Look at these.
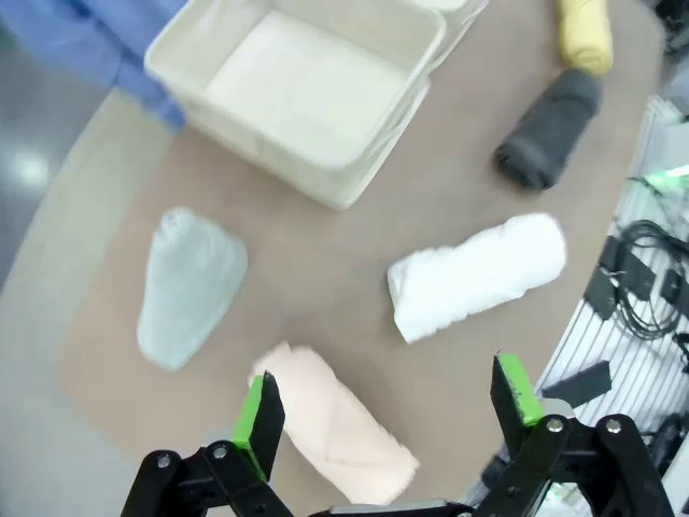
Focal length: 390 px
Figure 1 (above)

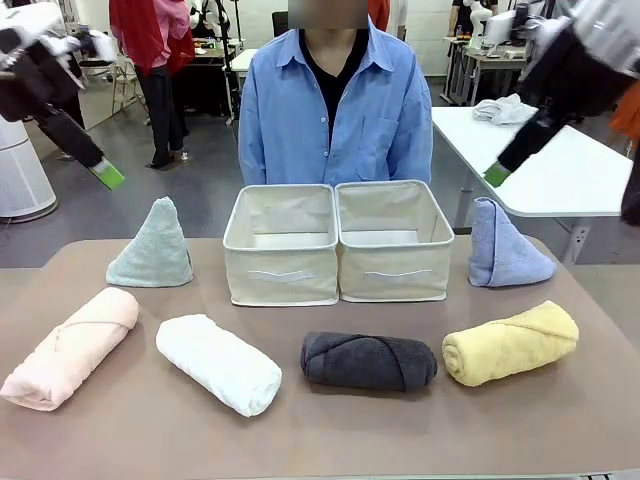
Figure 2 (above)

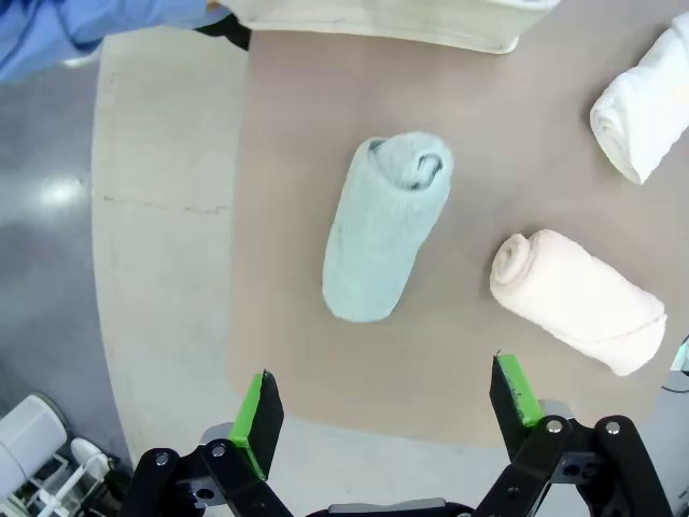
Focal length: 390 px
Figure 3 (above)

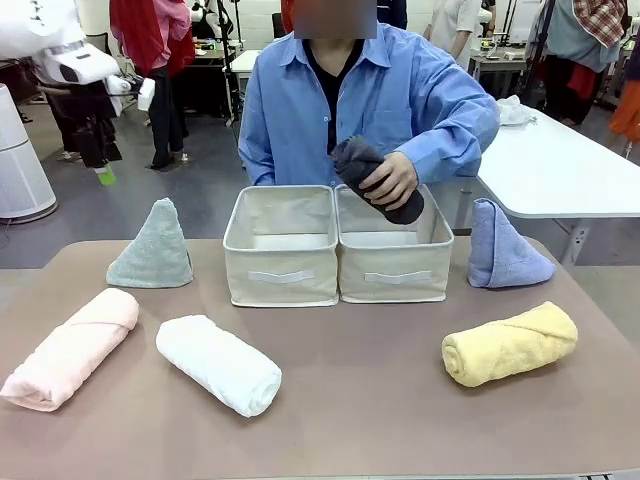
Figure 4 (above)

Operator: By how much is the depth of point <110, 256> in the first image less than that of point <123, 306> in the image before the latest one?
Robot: 107.5 centimetres
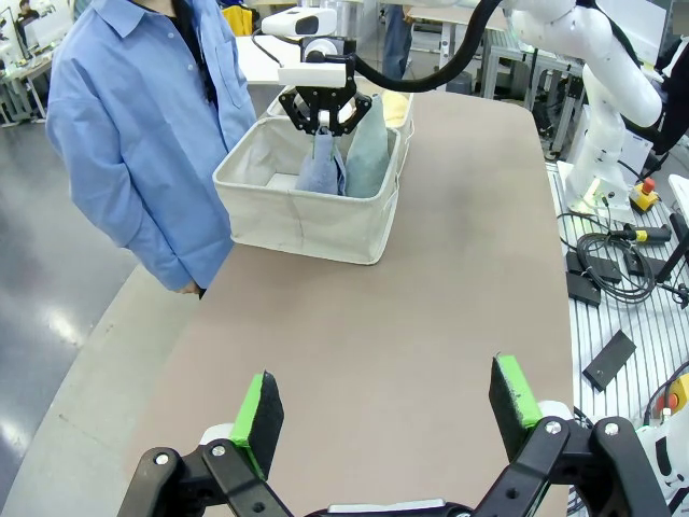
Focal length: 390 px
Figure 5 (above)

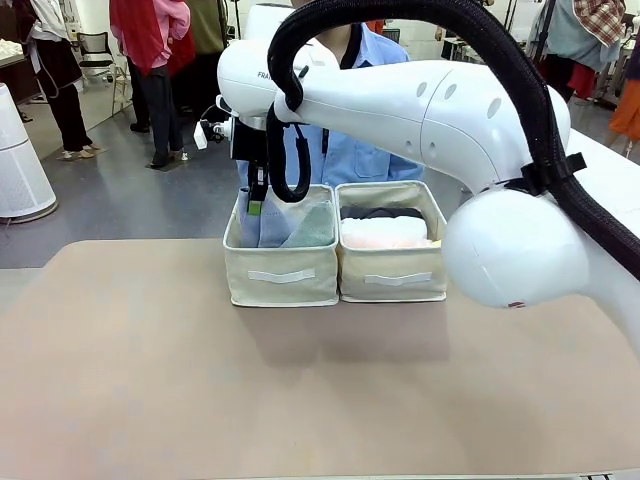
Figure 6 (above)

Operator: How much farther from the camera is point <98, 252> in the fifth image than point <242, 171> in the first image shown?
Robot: 144.9 centimetres
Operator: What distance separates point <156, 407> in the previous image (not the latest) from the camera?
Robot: 48.8 centimetres
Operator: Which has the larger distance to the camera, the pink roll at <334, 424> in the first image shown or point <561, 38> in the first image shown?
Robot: Point <561, 38> in the first image shown
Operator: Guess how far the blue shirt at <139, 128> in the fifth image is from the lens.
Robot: 62.5 centimetres
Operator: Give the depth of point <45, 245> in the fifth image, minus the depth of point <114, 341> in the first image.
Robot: 153.6 centimetres
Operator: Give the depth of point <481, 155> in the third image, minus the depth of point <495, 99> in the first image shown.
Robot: -13.8 centimetres
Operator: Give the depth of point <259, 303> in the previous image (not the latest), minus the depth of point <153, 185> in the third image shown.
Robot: -74.5 centimetres
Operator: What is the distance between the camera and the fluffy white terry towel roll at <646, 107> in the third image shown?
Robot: 24.8 centimetres
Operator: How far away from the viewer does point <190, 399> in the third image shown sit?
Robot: 165.4 centimetres
